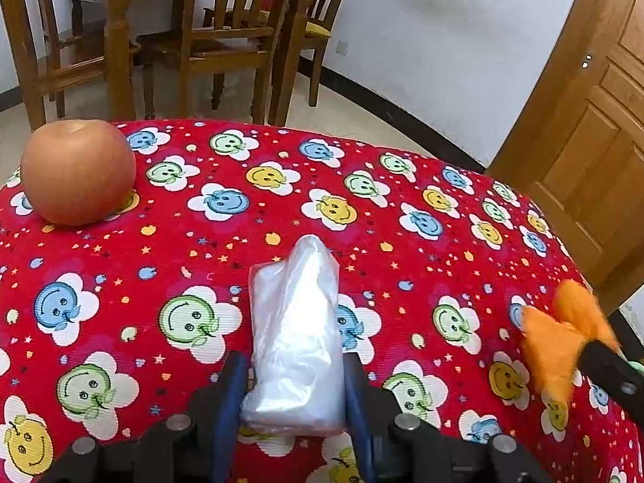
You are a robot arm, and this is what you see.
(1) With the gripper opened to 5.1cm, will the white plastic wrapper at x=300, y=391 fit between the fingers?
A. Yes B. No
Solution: A
